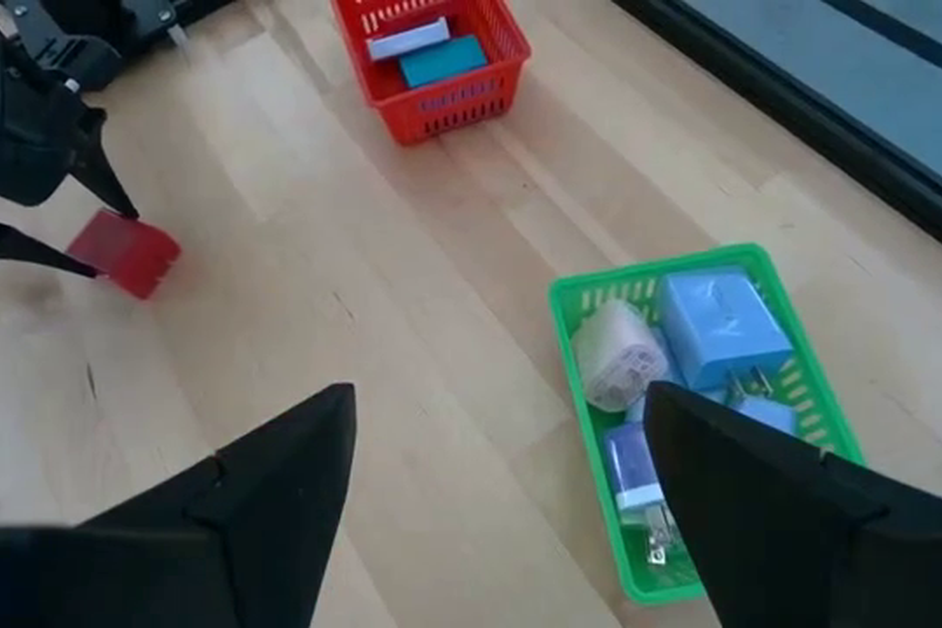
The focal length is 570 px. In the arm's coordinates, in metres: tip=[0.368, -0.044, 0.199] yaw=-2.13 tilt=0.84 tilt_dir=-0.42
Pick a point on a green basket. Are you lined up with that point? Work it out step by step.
Green basket: at (656, 585)
Going straight down, the gripper lands at: (536, 525)
Offset right in the picture ≈ 0.049 m
Offset up in the picture ≈ -0.029 m
Picture right, in the arm's axes = (cos(yaw), sin(yaw)) = (cos(-2.13), sin(-2.13)) = (-0.531, -0.848)
Picture up, in the arm's axes = (-sin(yaw), cos(yaw)) = (0.848, -0.531)
Move = offset right × picture right + offset up × picture up = 0.049 × (-0.531, -0.848) + (-0.029) × (0.848, -0.531) = (-0.051, -0.026) m
Goal = tip + move = (0.368, -0.044) + (-0.051, -0.026) = (0.317, -0.070) m
Length of the move = √((-0.051)² + (-0.026)²) = 0.057 m
Lined up (within 0.02 m)? 0.057 ≥ 0.02, so no
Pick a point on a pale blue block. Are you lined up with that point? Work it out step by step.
Pale blue block: at (726, 337)
Going straight down, the gripper lands at: (536, 525)
Offset right in the picture ≈ 0.096 m
Offset up in the picture ≈ 0.077 m
Picture right, in the arm's axes = (cos(yaw), sin(yaw)) = (cos(-2.13), sin(-2.13)) = (-0.531, -0.848)
Picture up, in the arm's axes = (-sin(yaw), cos(yaw)) = (0.848, -0.531)
Move = offset right × picture right + offset up × picture up = 0.096 × (-0.531, -0.848) + 0.077 × (0.848, -0.531) = (0.014, -0.122) m
Goal = tip + move = (0.368, -0.044) + (0.014, -0.122) = (0.382, -0.166) m
Length of the move = √(0.014² + (-0.122)²) = 0.123 m
Lined up (within 0.02 m)? 0.123 ≥ 0.02, so no
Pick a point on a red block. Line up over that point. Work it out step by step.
Red block: at (117, 245)
Going straight down, the gripper lands at: (536, 525)
Offset right in the picture ≈ -0.267 m
Offset up in the picture ≈ 0.175 m
Picture right, in the arm's axes = (cos(yaw), sin(yaw)) = (cos(-2.13), sin(-2.13)) = (-0.531, -0.848)
Picture up, in the arm's axes = (-sin(yaw), cos(yaw)) = (0.848, -0.531)
Move = offset right × picture right + offset up × picture up = -0.267 × (-0.531, -0.848) + 0.175 × (0.848, -0.531) = (0.290, 0.133) m
Goal = tip + move = (0.368, -0.044) + (0.290, 0.133) = (0.658, 0.089) m
Length of the move = √(0.290² + 0.133²) = 0.319 m
Lined up before moving (within 0.02 m)? 0.319 ≥ 0.02, so no
